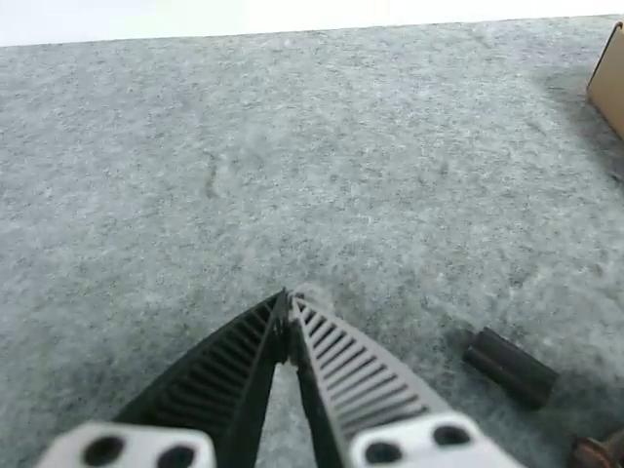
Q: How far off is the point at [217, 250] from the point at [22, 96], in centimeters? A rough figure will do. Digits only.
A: 27
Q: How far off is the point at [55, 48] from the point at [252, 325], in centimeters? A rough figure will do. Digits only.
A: 44
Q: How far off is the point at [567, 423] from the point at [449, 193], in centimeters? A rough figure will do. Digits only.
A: 13
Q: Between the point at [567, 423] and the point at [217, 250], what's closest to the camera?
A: point at [567, 423]
